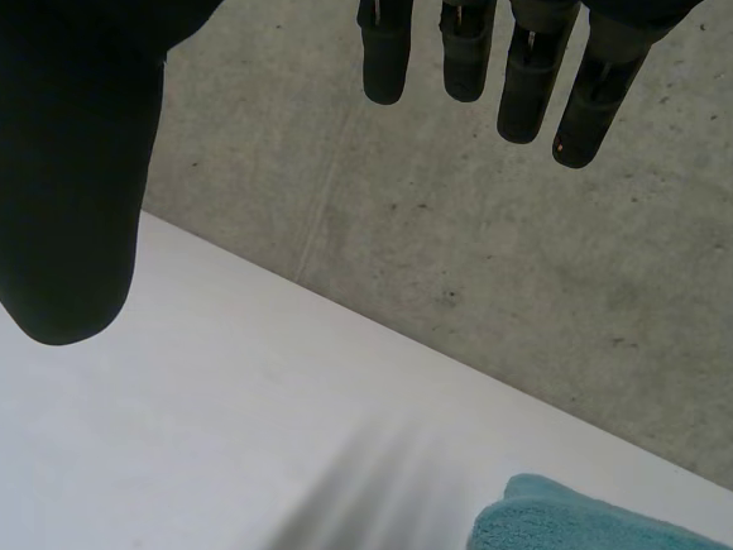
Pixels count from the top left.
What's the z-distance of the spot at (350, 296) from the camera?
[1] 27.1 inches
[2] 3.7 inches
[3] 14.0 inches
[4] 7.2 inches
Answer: 1
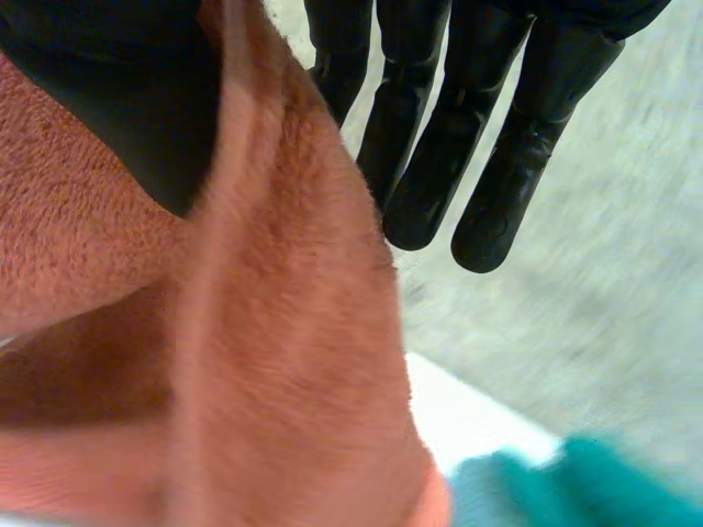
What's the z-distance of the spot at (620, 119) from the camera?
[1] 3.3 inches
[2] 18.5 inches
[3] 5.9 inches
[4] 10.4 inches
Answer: 2
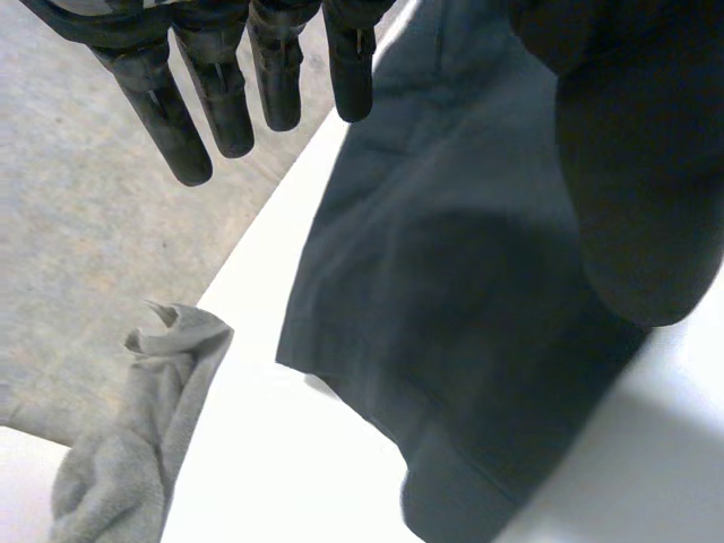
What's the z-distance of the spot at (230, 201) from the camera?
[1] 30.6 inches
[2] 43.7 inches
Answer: 1
